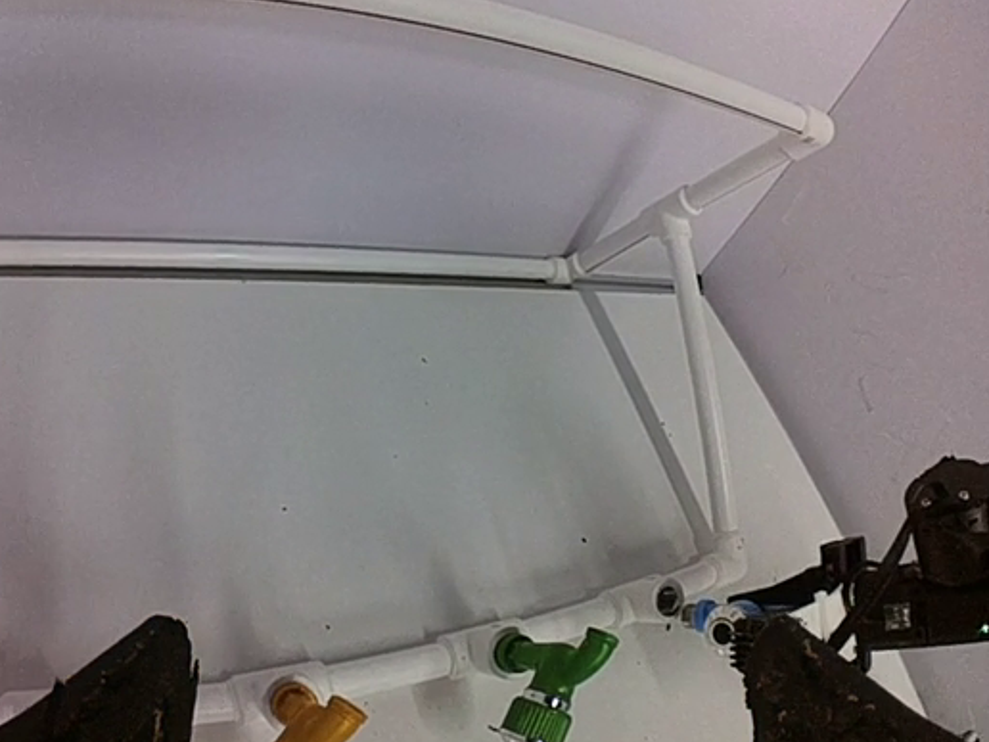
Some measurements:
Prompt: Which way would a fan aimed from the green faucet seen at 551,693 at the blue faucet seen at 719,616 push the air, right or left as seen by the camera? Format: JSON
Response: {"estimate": "right"}

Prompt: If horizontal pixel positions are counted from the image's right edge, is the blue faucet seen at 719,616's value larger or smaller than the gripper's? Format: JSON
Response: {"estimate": "smaller"}

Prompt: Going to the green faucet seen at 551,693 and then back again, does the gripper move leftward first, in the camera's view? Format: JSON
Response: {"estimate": "no"}

